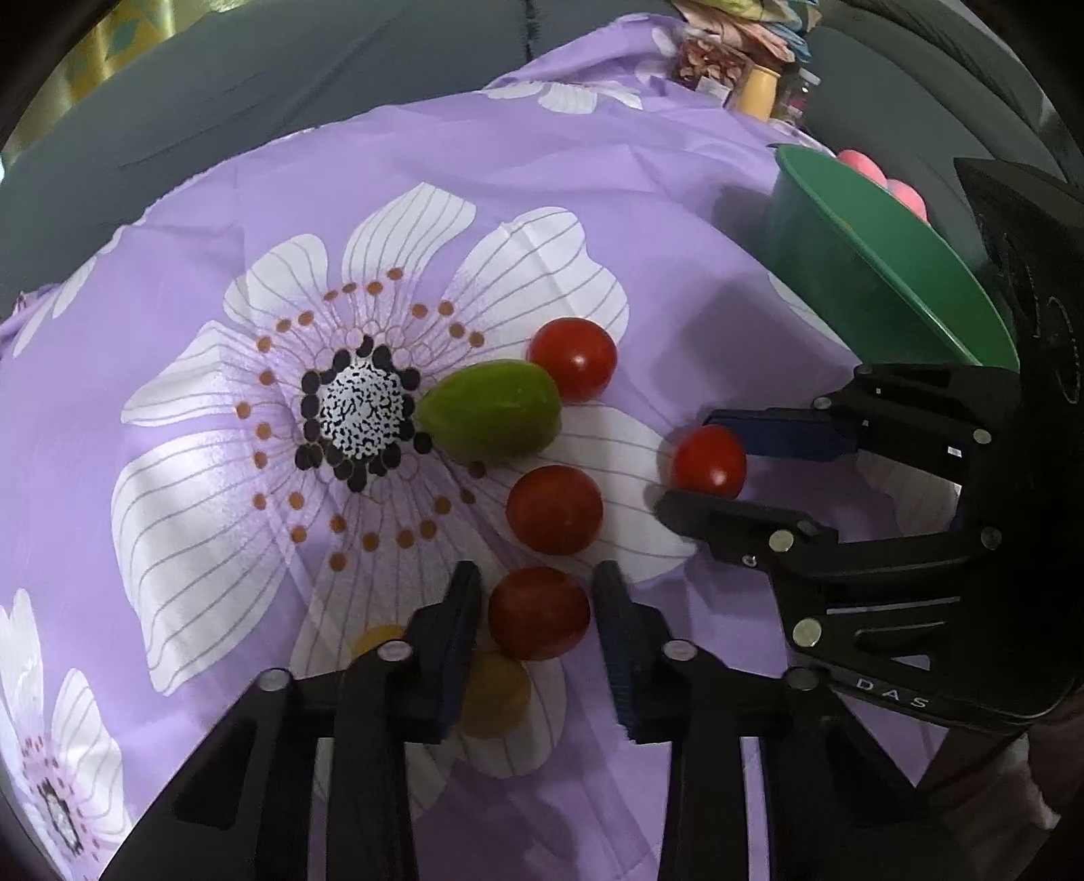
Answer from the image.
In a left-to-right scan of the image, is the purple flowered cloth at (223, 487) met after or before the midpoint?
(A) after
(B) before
(B)
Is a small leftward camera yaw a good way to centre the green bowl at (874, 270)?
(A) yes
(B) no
(B)
